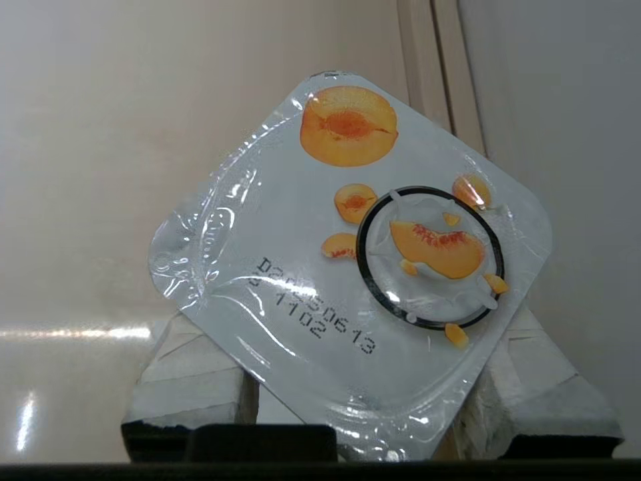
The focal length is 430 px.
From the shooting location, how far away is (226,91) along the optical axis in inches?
12.45

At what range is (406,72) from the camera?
0.32 metres

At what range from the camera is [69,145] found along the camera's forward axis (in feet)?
0.97

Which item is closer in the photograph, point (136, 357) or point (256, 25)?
point (136, 357)

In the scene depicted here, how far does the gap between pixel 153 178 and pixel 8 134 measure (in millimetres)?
117

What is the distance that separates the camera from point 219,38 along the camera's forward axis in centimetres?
33.8

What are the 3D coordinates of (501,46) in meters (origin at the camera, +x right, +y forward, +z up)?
(0.106, 0.261, 0.115)

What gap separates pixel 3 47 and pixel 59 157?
0.13m

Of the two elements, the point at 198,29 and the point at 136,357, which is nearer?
the point at 136,357

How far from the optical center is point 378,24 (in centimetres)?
34.3

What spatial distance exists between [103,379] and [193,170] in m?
0.14

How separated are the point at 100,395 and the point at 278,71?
24.4 cm

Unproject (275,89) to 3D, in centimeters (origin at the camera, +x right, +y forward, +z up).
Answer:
(-3.3, 31.6, 10.9)

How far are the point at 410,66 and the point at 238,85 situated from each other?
0.405 feet

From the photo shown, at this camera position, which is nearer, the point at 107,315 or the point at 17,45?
the point at 107,315

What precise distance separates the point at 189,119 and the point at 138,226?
0.09 metres

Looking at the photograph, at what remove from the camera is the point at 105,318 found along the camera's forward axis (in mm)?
246

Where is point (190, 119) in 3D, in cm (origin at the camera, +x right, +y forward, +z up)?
(-9.2, 30.6, 8.6)

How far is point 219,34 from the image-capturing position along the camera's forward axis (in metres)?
0.34

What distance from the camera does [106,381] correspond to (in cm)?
23.2

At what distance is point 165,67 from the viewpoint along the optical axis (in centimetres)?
32.6
